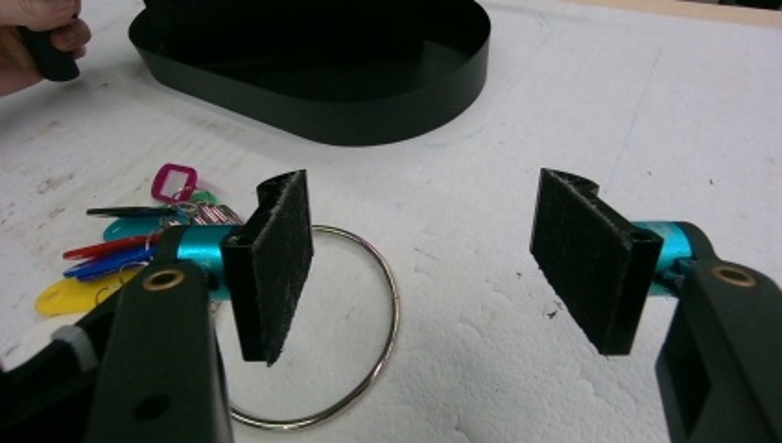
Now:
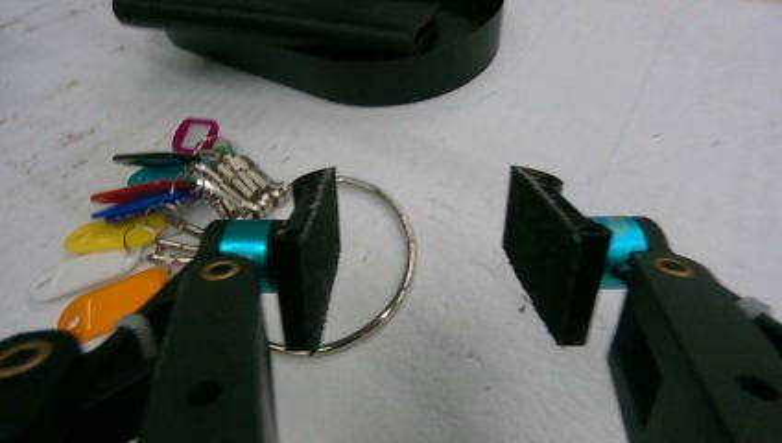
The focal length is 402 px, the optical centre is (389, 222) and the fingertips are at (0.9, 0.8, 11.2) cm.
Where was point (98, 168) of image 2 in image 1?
[75, 218]
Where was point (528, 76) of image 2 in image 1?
[517, 109]
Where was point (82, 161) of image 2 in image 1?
[59, 210]
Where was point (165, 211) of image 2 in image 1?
[140, 267]
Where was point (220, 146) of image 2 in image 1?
[199, 195]
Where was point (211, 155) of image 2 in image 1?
[188, 207]
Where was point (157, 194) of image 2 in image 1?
[132, 251]
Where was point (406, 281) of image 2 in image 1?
[393, 335]
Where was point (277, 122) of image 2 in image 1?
[259, 165]
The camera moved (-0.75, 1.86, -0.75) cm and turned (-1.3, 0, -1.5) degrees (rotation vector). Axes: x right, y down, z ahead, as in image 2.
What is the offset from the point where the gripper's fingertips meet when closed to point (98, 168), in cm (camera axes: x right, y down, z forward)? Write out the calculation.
Match in image 1: (75, 218)
Lens distortion: small
Without the rotation = (75, 218) rotated by (1.3, 0, 1.5) degrees = (75, 201)
Disparity in y = 201 - 168 = 33 px
Pixels from centre = 201 - 222 = -21 px
Depth = (focal length * move down - pixels from centre * move ahead) / disparity = (402 * 1.86 - (-21) * (-0.75)) / 33 = (747.72 - 15.75) / 33 = 731.97 / 33 = 22.2 cm
Right of the camera: about -16.3 cm
Down from the camera: about -3.0 cm
Offset = (right, down, depth) - fingertips = (-16.3, -3.0, 22.2) - (0.9, 0.8, 11.2) = (-17.2, -3.8, 11.0) cm
Between the fingers? no
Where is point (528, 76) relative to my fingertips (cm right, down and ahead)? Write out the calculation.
Match in image 1: (517, 109)
Lens distortion: small
Without the rotation = (517, 109) rotated by (1.3, 0, 1.5) degrees = (521, 103)
Disparity in y = 103 - 76 = 27 px
Pixels from centre = 103 - 222 = -119 px
Depth = (focal length * move down - pixels from centre * move ahead) / disparity = (402 * 1.86 - (-119) * (-0.75)) / 27 = (747.72 - 89.25) / 27 = 658.47 / 27 = 24.4 cm
Right of the camera = (x - centre x) * depth / focal length = (528 - 389) * 24.4 / 402 = 8.4 cm
Down from the camera = (y - centre y) * depth / focal length = (76 - 222) * 24.4 / 402 = -8.9 cm
Offset = (right, down, depth) - fingertips = (8.4, -8.9, 24.4) - (0.9, 0.8, 11.2) = (7.5, -9.7, 13.2) cm
Between the fingers? no
